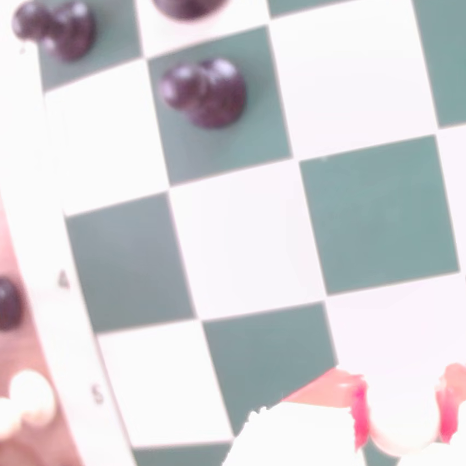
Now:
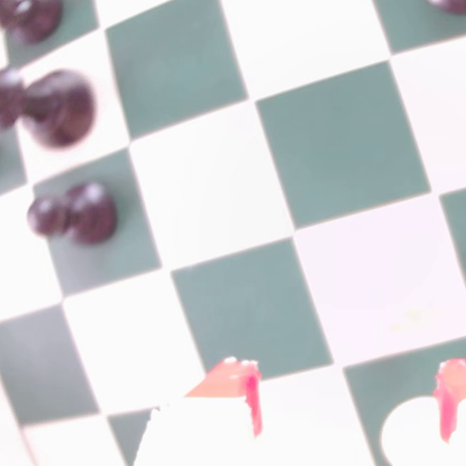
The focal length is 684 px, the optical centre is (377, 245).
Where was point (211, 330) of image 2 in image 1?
[340, 225]
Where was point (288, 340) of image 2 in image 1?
[417, 246]
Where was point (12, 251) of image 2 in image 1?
[114, 134]
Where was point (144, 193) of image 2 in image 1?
[281, 80]
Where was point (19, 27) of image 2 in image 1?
out of view
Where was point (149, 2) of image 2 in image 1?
out of view
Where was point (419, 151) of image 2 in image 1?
out of view
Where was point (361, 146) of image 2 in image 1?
out of view
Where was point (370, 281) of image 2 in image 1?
out of view
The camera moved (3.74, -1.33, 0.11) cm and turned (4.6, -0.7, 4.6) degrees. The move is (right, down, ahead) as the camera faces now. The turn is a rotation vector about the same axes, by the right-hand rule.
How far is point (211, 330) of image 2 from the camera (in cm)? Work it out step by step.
Same point in image 1: (340, 225)
Lens distortion: too large to triangulate
Depth ~ 17.8 cm
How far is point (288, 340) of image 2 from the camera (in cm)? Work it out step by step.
Same point in image 1: (417, 246)
Lens distortion: small
With the camera's turn undone = (417, 246) rotated by (-4.6, 0.7, -4.6) degrees = (428, 297)
Shift in x = 428 - 288 = 140 px
Pixels from centre = 428 - 377 = 51 px
Depth = (focal length * move right - pixels from centre * move ahead) / shift = (684 * 3.74 - 51 * 0.11) / 140 = (2558.16 - 5.61) / 140 = 2552.55 / 140 = 18.2 cm
